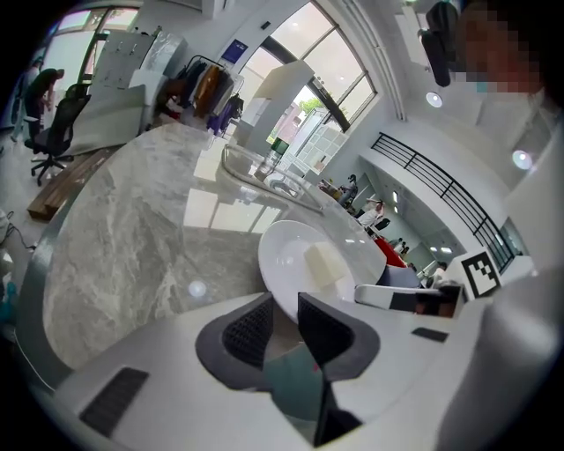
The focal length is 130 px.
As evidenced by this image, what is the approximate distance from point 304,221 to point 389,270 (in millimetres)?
607

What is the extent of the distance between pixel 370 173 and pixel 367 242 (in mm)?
6092

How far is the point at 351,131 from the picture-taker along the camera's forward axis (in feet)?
11.261

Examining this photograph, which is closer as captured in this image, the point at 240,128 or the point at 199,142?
the point at 199,142

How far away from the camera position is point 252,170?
347 millimetres

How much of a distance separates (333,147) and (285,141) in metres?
2.924

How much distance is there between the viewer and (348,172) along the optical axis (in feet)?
15.144

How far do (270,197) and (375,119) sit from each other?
18.540 feet

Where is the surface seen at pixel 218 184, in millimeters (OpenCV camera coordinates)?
(-108, -69, 203)

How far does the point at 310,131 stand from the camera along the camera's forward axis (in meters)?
3.301

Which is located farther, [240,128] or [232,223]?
[240,128]

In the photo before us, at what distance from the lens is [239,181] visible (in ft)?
0.833

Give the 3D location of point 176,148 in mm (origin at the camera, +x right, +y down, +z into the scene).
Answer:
(-214, -156, 200)

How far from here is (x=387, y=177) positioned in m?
4.125

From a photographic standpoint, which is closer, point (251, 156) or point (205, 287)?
point (205, 287)

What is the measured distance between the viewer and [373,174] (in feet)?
16.620

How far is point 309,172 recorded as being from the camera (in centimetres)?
274.8

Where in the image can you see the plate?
(286,260)
